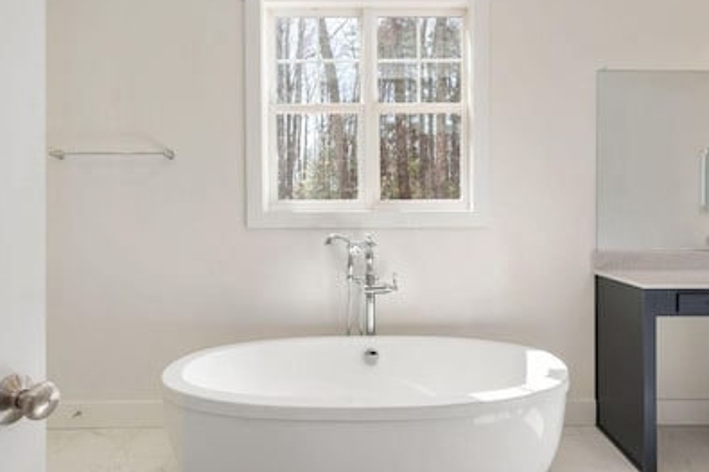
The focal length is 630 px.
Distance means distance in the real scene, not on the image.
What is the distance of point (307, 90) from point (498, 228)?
1.25m

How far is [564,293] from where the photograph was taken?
325 cm

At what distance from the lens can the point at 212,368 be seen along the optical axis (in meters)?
2.68

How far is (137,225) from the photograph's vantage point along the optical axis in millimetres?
3324

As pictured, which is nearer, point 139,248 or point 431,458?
point 431,458

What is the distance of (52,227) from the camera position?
3.33m

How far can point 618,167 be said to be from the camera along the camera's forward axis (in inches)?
127

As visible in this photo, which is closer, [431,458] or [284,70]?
[431,458]

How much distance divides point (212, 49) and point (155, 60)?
11.6 inches

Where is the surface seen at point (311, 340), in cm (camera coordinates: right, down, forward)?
(-20, 49, 302)

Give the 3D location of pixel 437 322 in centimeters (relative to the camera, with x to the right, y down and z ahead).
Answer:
(43, 45, 328)

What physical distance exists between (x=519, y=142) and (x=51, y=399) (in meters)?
2.83

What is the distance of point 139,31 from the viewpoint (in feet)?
10.8

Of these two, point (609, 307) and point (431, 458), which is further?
point (609, 307)

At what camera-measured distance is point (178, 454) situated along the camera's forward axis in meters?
2.12

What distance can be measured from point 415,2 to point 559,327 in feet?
6.06

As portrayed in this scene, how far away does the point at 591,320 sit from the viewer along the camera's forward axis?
3250 millimetres

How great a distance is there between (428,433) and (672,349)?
6.62 feet

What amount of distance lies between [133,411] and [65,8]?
208 cm

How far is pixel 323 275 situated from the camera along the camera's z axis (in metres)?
3.30

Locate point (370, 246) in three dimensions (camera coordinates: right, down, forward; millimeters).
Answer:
(86, 54, 3184)
